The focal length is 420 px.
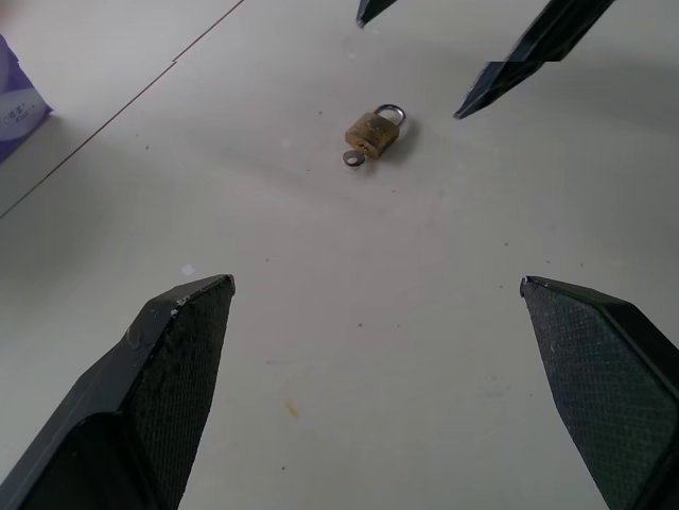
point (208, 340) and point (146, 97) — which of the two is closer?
point (208, 340)

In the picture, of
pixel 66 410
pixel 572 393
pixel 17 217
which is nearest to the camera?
pixel 66 410

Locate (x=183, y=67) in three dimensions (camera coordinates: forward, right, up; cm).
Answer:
(28.7, -10.8, 13.1)

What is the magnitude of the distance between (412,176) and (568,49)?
91 mm

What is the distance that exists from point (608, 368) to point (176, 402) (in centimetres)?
7.1

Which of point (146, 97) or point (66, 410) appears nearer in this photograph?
point (66, 410)

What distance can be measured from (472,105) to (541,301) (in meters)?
0.116

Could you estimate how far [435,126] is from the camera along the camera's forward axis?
0.245 m

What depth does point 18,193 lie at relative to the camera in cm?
23.8

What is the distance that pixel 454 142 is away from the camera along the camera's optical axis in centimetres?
23.8

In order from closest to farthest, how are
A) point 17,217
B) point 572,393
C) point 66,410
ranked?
point 66,410 → point 572,393 → point 17,217

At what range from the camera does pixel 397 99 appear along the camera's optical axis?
259 mm

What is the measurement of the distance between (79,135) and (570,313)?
0.288m

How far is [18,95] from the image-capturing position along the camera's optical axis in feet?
0.827

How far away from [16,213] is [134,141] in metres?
0.076

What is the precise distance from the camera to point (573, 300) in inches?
3.13

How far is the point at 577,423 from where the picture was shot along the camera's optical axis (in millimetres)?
79

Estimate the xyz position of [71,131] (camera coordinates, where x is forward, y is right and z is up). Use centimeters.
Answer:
(26.1, -16.9, 7.9)

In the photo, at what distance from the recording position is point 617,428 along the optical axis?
65 millimetres

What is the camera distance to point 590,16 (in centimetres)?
15.2

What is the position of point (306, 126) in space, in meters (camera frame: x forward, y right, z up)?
(0.249, -0.020, 0.077)

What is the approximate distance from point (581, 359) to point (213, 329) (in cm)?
7.1
